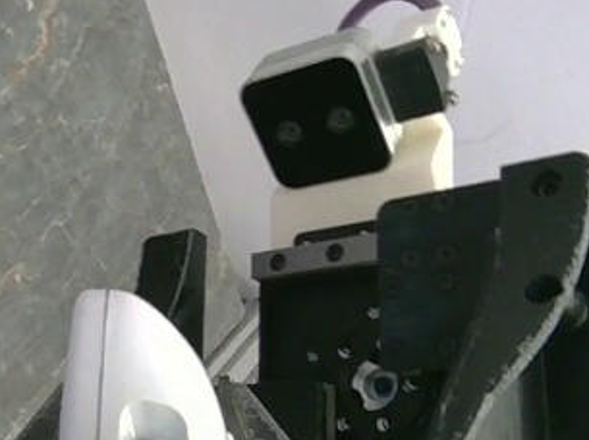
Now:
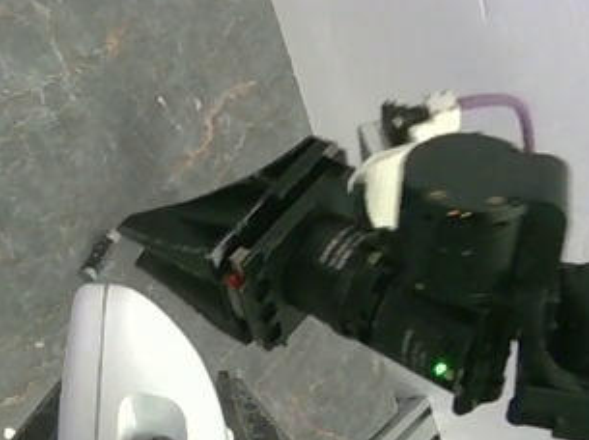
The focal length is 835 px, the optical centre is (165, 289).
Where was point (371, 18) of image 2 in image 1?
out of view
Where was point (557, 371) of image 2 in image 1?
moved
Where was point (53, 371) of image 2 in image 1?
out of view
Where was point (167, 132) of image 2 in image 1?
out of view
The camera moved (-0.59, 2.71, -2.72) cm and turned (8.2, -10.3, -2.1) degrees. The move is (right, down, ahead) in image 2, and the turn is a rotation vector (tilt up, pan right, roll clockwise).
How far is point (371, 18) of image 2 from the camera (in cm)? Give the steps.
In image 1: out of view, so can't triangulate
Depth by eye ~ 81.3 cm
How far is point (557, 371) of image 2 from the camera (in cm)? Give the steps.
In image 1: it moved, so can't triangulate
Depth by eye ~ 36.0 cm
